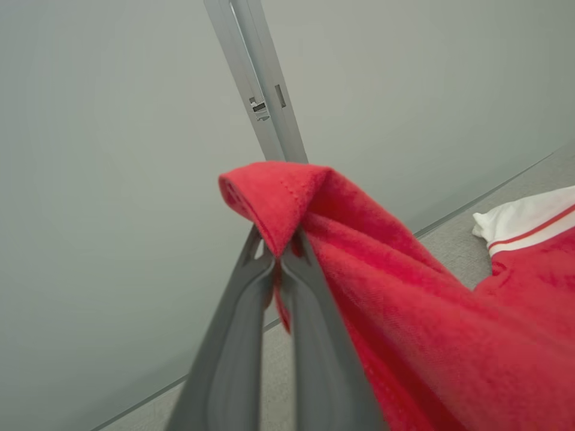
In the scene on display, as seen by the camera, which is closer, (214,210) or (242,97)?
(242,97)

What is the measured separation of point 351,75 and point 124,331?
0.57 metres

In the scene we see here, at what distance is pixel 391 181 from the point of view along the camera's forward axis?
23.21 inches

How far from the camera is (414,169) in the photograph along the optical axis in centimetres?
59.9

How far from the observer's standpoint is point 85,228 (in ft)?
1.28

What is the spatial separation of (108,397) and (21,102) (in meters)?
0.51

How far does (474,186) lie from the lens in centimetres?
68.9

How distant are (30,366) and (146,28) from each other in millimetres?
547

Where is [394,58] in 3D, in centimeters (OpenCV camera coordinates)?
(17.8, -26.1, 48.4)

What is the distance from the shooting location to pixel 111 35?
0.32 metres

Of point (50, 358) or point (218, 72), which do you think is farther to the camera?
point (50, 358)

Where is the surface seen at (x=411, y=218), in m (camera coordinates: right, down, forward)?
(0.270, 0.006, 0.653)

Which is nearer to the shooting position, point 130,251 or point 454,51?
point 130,251

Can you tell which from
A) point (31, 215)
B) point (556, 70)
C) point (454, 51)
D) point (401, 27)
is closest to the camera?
point (31, 215)

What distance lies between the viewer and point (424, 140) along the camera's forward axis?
0.58m

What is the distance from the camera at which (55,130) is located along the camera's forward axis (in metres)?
0.33

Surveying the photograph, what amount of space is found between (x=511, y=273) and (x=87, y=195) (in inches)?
18.60

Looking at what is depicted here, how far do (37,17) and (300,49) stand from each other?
32.6 centimetres

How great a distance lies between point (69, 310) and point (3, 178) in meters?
0.22

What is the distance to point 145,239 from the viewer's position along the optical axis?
0.43m

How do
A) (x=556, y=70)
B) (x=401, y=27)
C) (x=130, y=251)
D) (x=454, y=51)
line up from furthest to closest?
(x=556, y=70) → (x=454, y=51) → (x=401, y=27) → (x=130, y=251)

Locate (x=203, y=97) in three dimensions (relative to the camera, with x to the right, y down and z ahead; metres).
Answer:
(-0.115, -0.163, 0.387)

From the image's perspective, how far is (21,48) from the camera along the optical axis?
0.29 metres
